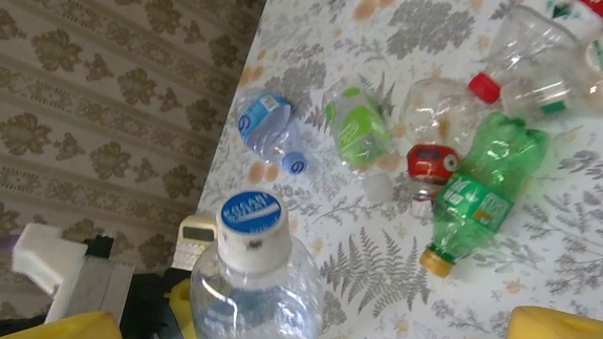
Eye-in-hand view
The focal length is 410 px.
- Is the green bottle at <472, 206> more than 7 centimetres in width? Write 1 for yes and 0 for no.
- 0
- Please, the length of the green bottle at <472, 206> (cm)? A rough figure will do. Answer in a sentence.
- That's around 16 centimetres.
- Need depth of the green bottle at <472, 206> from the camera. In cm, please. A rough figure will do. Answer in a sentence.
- It's roughly 36 centimetres from the lens.
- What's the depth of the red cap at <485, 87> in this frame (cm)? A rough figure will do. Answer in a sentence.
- It's about 40 centimetres away.
